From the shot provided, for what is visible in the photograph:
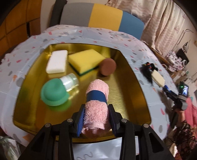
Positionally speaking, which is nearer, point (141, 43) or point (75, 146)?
point (75, 146)

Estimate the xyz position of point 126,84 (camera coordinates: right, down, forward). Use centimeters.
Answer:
(9.2, -0.3, 22.5)

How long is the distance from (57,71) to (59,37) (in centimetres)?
28.9

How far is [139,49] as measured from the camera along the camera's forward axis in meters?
0.497

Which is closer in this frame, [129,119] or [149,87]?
[129,119]

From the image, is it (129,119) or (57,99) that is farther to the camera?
(129,119)

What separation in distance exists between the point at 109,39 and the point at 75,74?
526 millimetres

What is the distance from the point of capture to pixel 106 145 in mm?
123

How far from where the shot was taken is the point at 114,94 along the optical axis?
0.676 ft

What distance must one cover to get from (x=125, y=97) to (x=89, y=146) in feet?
0.518

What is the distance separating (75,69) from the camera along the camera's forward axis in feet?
0.726

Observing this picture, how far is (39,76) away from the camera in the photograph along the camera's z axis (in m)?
0.178

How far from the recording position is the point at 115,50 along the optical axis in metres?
0.265

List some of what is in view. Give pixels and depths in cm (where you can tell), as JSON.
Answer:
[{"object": "rolled pink terry towel", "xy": [96, 105], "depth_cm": 10.0}, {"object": "white foam block", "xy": [57, 63], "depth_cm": 19.6}, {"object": "yellow sponge", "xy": [85, 60], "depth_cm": 20.3}, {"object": "green-capped clear bottle", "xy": [58, 90]}, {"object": "brown round puff", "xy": [108, 66], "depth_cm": 20.8}, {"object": "shiny gold tray", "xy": [123, 86], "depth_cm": 22.7}]

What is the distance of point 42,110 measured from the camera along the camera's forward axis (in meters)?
0.135

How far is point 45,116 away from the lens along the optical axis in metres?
0.129

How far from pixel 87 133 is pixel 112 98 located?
128 mm

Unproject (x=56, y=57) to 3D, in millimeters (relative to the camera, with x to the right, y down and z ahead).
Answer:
(-131, -91, 206)
